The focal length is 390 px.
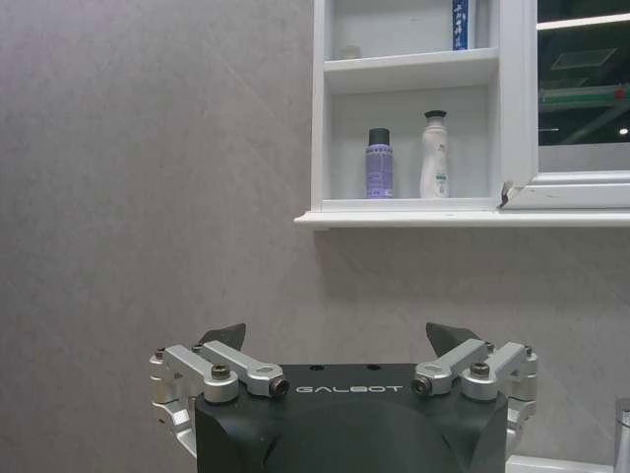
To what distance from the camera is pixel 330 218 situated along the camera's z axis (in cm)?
57.2

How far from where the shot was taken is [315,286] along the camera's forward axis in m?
0.698

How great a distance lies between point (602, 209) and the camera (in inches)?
20.01

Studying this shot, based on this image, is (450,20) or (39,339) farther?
(39,339)

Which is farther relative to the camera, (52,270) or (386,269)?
(52,270)

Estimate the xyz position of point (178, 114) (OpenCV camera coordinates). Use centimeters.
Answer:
(-28.1, -25.7, 77.2)

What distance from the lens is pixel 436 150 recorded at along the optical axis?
0.604m

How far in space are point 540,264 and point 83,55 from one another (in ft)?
3.277

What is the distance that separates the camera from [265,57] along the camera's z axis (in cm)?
73.3

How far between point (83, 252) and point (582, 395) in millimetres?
966

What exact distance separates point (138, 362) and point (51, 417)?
0.248m

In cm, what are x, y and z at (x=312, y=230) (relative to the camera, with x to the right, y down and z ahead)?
(-0.9, -2.1, 70.2)

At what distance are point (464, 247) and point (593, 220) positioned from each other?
0.621 feet

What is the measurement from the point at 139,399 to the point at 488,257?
28.38 inches

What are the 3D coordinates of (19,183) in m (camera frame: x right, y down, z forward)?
(-0.671, -0.131, 0.851)

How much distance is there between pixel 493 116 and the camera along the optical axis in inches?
23.23

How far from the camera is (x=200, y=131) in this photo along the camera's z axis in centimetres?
76.0

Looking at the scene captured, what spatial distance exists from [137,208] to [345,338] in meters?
0.494

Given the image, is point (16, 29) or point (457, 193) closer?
point (457, 193)

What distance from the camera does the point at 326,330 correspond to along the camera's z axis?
69.2 cm

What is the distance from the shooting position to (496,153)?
0.565m
